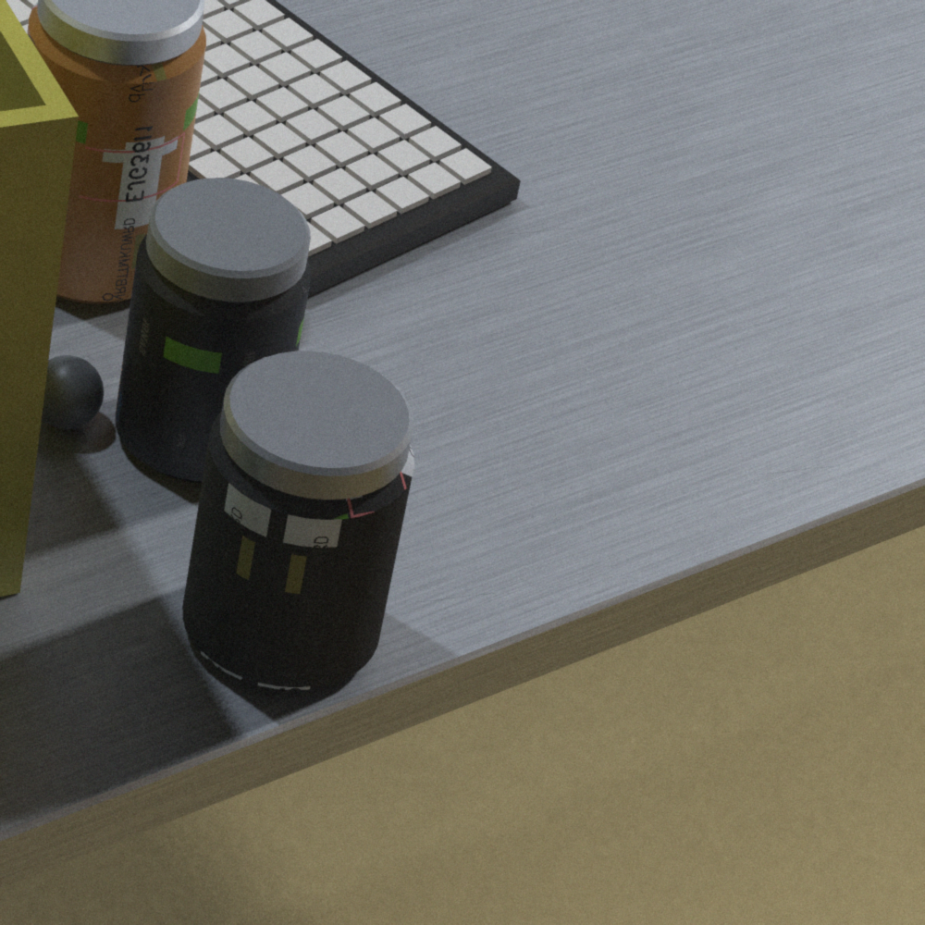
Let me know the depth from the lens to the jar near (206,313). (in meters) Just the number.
1.50
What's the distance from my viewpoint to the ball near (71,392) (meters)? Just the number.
1.55
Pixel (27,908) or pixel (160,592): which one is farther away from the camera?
pixel (27,908)
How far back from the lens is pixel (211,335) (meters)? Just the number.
1.50
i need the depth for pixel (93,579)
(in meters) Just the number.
1.51
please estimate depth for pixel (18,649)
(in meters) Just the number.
1.47
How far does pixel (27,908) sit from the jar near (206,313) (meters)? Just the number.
0.98
